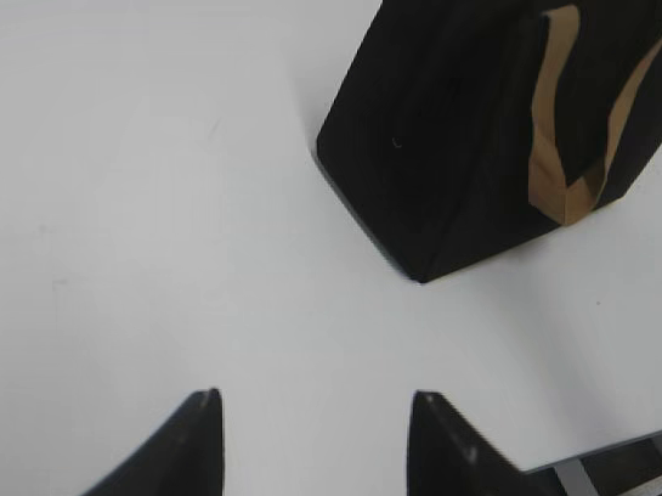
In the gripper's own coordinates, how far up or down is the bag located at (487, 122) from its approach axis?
Up by 1.4 in
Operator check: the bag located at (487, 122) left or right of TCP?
Right
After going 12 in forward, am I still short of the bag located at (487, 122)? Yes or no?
No
